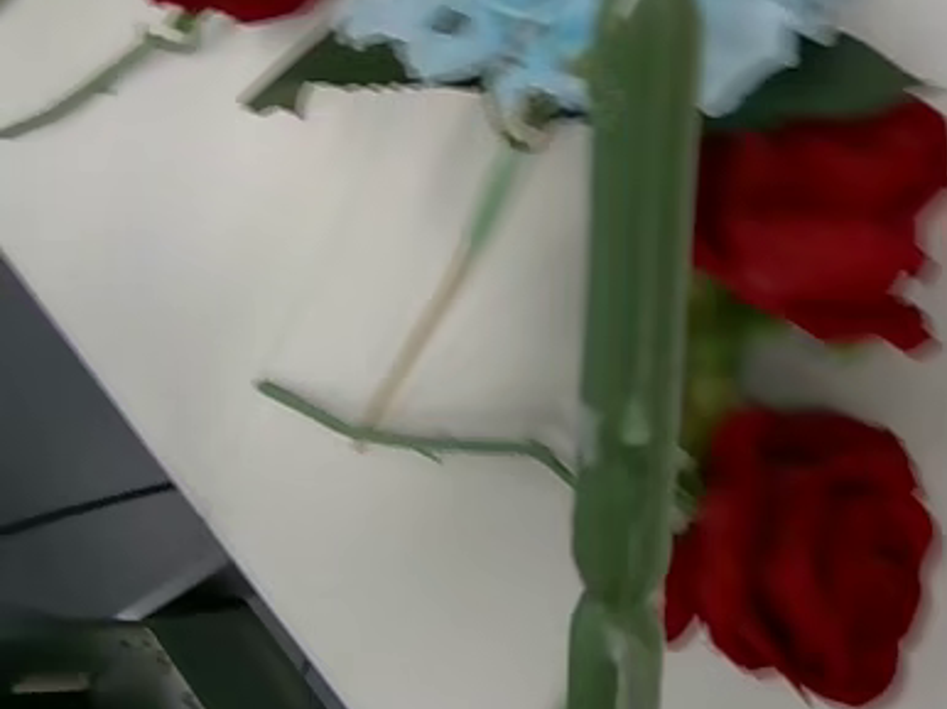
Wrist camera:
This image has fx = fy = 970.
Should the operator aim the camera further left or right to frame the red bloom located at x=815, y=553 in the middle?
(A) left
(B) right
B
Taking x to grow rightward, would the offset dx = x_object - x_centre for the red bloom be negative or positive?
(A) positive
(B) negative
A
